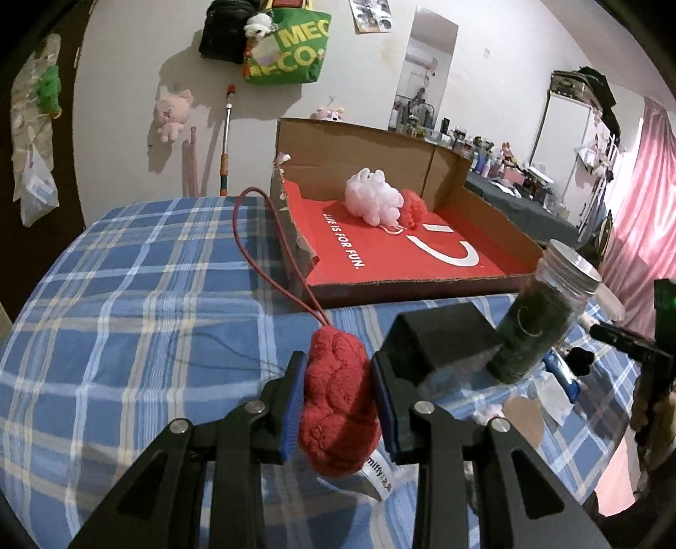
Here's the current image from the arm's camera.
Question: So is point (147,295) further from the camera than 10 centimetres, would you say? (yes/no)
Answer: yes

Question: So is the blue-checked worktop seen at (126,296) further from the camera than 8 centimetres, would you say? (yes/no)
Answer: yes

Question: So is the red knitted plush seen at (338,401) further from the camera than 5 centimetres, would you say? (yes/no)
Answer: yes

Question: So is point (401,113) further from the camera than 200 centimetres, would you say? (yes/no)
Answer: no

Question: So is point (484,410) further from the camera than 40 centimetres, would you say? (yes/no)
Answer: no

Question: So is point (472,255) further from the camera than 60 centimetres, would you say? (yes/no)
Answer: no

